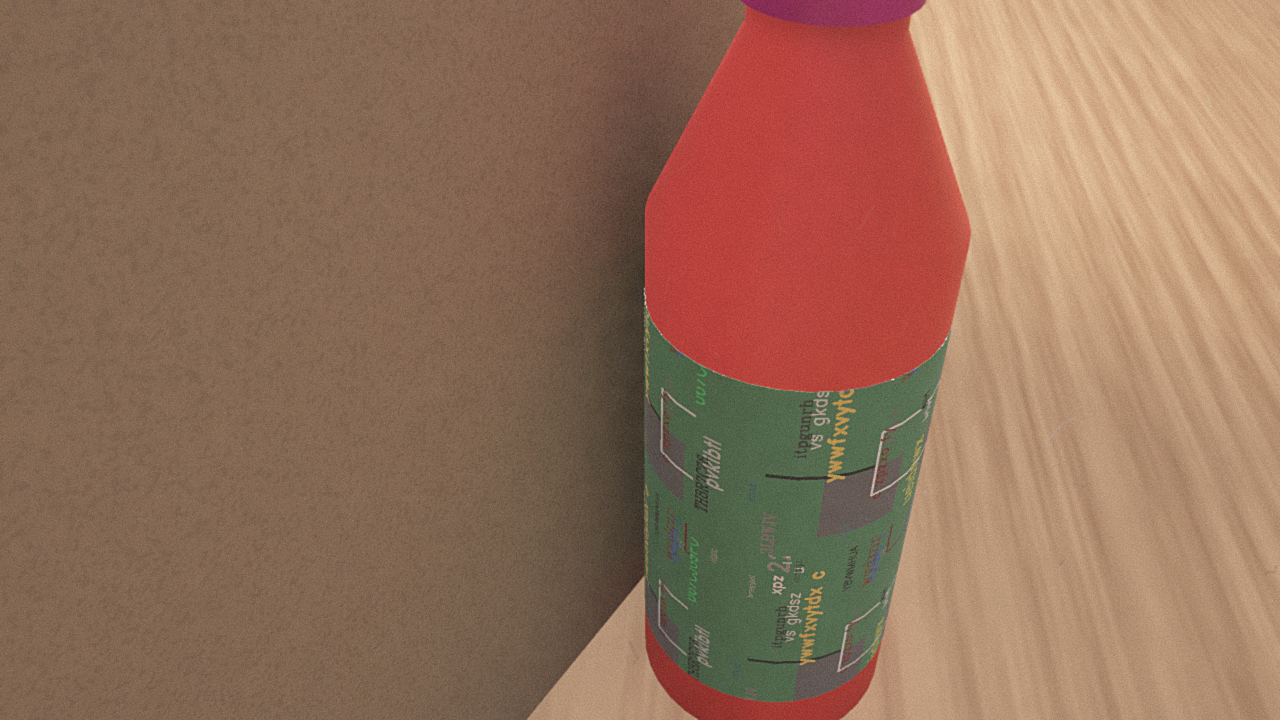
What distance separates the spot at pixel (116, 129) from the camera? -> 112mm
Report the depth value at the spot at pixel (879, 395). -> 186mm
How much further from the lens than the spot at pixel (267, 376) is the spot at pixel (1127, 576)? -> 143mm
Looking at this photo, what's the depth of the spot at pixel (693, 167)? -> 179mm
